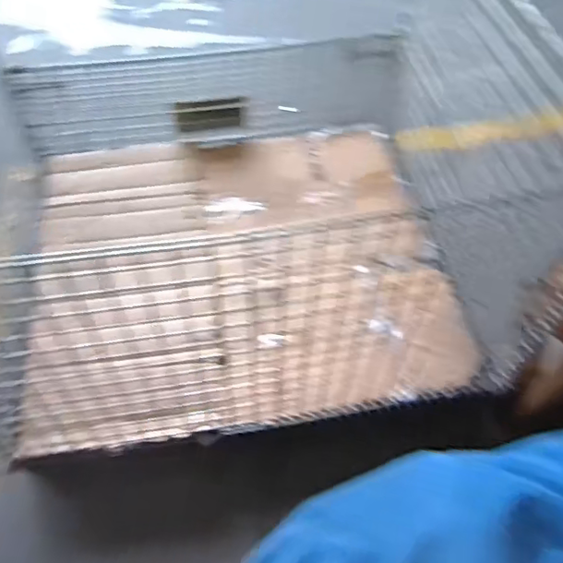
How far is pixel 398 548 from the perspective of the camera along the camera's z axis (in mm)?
220

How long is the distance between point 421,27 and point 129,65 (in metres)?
0.902

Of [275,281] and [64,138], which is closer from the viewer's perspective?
[275,281]

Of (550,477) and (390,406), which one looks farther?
(390,406)

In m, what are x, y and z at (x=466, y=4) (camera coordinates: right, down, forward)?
(0.411, -0.625, 1.225)

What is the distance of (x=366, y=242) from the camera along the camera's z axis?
80.5cm

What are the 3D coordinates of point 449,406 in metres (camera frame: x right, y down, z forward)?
(0.408, 0.299, 1.437)

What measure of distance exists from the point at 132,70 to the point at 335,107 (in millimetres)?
681

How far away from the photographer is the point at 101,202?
5.996 feet

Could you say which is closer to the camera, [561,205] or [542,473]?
[542,473]

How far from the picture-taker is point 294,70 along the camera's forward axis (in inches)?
71.72

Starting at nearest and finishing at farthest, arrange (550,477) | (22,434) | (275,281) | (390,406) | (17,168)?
(550,477) → (275,281) → (22,434) → (390,406) → (17,168)

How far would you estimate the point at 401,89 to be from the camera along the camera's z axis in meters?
1.786

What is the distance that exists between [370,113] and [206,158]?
0.579m

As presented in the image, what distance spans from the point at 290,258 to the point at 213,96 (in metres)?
1.218

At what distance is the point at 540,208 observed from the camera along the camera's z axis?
1108mm

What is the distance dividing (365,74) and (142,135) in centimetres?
77.2

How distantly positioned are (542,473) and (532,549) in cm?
4.0

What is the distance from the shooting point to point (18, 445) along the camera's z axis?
4.104 feet

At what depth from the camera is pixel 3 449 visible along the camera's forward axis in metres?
1.236

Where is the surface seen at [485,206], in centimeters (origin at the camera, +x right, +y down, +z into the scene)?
(43.9, -17.0, 123.1)

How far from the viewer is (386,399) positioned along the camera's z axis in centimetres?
137.2

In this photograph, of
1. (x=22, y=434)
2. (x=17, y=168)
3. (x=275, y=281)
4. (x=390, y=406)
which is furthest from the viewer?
(x=17, y=168)
